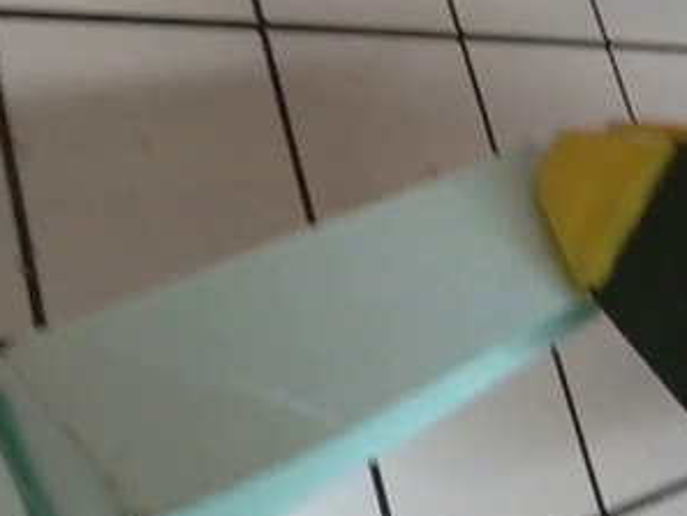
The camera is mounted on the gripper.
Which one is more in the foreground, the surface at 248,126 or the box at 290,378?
box at 290,378
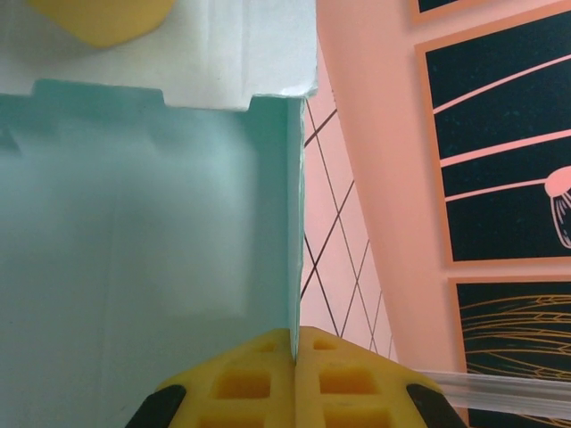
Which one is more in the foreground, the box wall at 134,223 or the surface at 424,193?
box wall at 134,223
